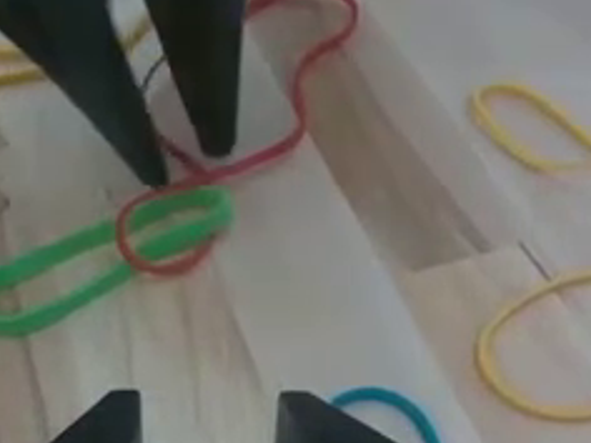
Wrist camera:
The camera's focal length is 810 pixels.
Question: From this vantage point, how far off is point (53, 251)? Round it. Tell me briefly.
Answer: It's 0.22 meters away.

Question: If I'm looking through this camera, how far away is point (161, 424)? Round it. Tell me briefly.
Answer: 0.19 meters from the camera.

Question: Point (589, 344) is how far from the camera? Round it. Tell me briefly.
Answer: The camera is 0.22 meters from point (589, 344).

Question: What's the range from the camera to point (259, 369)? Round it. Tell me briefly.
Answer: It's 0.21 meters away.

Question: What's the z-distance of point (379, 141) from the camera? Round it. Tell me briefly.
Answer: 0.26 meters from the camera.

